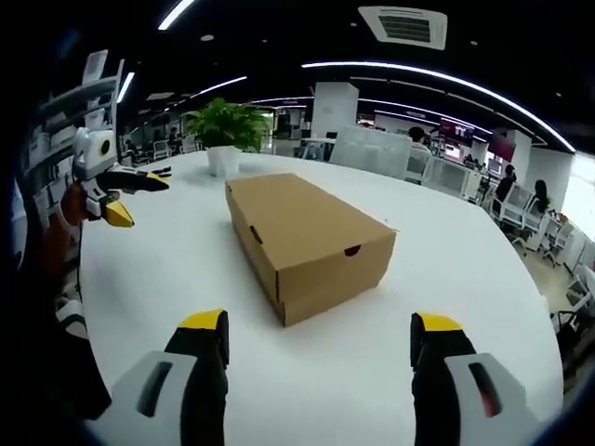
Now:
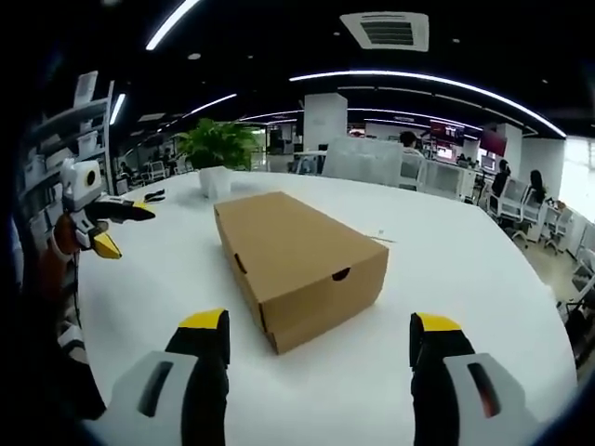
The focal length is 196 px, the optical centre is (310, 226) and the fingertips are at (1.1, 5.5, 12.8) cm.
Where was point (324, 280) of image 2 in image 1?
[337, 254]
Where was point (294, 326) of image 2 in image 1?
[304, 298]
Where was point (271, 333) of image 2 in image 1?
[282, 302]
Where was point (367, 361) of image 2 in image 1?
[370, 340]
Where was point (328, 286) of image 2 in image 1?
[340, 261]
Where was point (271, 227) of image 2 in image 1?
[286, 204]
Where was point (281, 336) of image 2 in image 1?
[289, 307]
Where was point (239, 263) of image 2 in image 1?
[255, 234]
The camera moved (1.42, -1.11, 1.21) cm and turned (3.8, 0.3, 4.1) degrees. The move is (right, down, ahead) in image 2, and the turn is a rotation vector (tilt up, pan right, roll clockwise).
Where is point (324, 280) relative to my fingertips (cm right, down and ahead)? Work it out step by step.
Same point in image 1: (337, 254)
Lens distortion: small
Without the rotation = (337, 254) rotated by (-3.8, -0.3, -4.1) degrees = (339, 265)
Shift in x = 339 − 324 = 15 px
Pixels from centre = 339 − 310 = 29 px
Depth = (focal length × move right − pixels from centre × move ahead) ÷ shift = (196 × 1.42 − 29 × 1.21) ÷ 15 = (278.32 − 35.09) ÷ 15 = 243.23 ÷ 15 = 16.2 cm
Right of the camera = (x − centre x) × depth ÷ focal length = (324 − 310) × 16.2 ÷ 196 = 1.2 cm
Down from the camera = (y − centre y) × depth ÷ focal length = (280 − 226) × 16.2 ÷ 196 = 4.5 cm
Offset = (right, down, depth) − fingertips = (1.2, 4.5, 16.2) − (1.1, 5.5, 12.8) = (0.1, -1.0, 3.4) cm
Between the fingers? no
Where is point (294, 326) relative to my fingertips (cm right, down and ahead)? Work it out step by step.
Same point in image 1: (304, 298)
Lens distortion: too large to triangulate
Depth by eye ≈ 17.2 cm
Right of the camera ≈ -1.6 cm
Down from the camera ≈ 9.7 cm
Offset = (right, down, depth) − fingertips = (-1.6, 9.7, 17.2) − (1.1, 5.5, 12.8) = (-2.7, 4.2, 4.4) cm
Between the fingers? no
